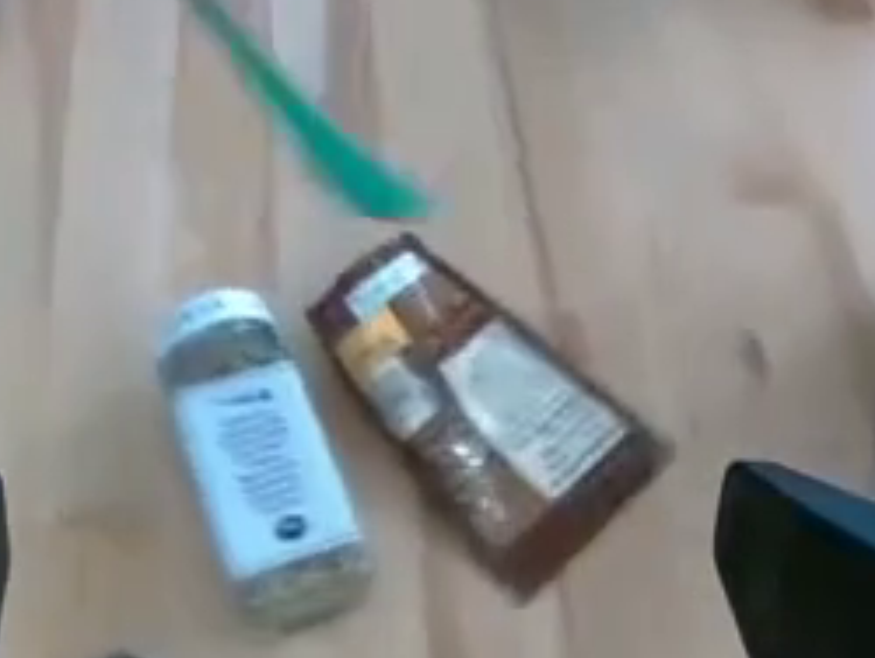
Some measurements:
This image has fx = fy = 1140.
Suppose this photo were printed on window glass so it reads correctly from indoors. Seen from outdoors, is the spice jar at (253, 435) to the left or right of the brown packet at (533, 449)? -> right
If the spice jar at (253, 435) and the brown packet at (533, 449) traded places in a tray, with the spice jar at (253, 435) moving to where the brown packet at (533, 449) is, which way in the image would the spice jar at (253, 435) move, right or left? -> right
